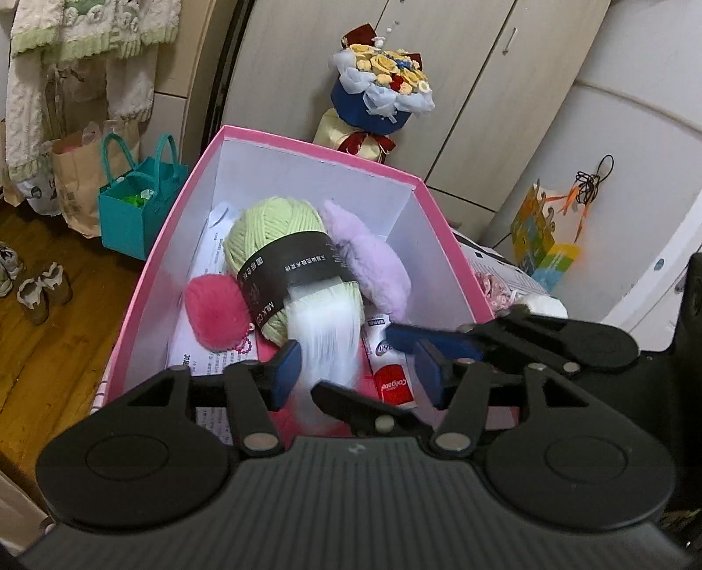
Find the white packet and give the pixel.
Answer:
(325, 338)

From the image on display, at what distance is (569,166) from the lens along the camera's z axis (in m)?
0.864

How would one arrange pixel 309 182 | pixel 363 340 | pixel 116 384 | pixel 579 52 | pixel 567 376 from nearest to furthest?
1. pixel 116 384
2. pixel 567 376
3. pixel 363 340
4. pixel 309 182
5. pixel 579 52

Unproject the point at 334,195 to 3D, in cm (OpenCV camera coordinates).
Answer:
(-2.0, -7.5, 32.4)

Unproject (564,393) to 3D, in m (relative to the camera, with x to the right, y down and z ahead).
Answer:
(0.060, 0.035, 0.075)

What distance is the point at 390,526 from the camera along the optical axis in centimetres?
3.8

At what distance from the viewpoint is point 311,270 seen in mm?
208

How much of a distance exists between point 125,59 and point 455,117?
3.508ft

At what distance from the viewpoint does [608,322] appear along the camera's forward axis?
0.639 metres

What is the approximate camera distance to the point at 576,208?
2.478 feet

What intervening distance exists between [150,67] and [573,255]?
1406mm

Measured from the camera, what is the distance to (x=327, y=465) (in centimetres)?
5.1

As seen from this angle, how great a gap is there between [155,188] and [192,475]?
94.3 centimetres

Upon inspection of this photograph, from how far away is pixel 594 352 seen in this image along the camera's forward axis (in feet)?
0.388

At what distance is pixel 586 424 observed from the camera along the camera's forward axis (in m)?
0.054

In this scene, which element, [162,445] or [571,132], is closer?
[162,445]

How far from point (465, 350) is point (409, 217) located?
18.7 centimetres

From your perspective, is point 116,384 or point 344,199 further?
point 344,199
